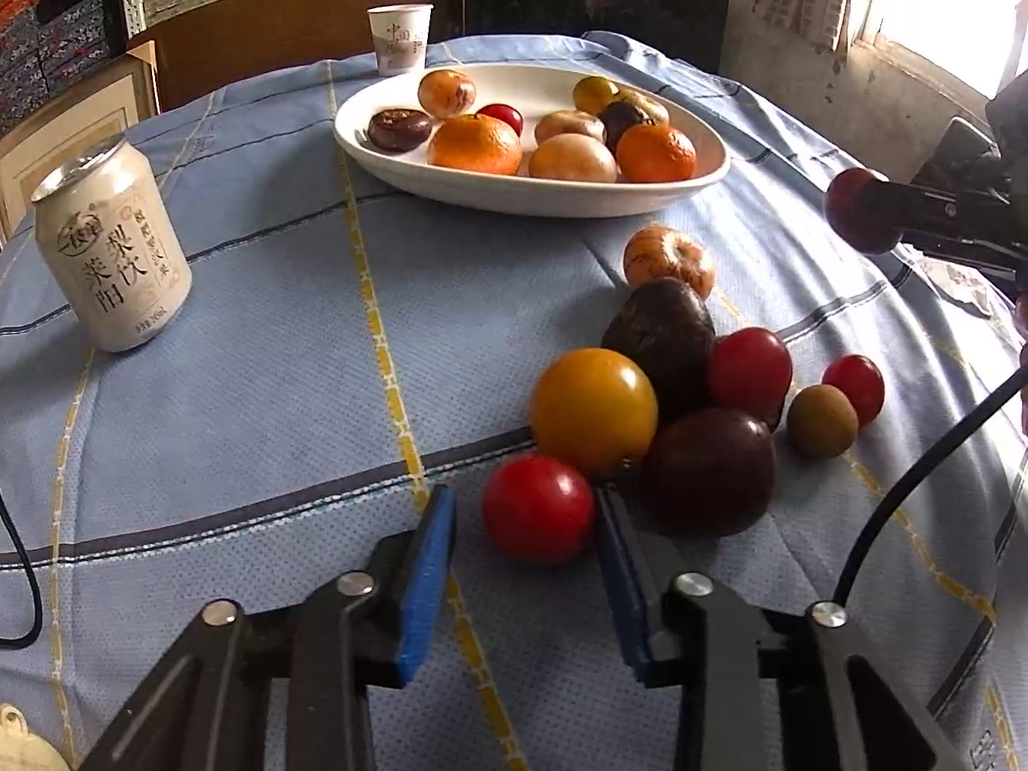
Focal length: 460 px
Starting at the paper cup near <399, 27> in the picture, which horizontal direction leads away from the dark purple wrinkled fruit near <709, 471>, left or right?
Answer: left
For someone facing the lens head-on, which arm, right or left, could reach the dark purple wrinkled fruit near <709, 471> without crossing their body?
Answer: left
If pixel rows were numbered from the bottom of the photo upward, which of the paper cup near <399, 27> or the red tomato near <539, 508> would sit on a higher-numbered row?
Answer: the paper cup
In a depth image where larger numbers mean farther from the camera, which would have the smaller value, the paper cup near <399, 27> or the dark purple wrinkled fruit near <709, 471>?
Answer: the dark purple wrinkled fruit
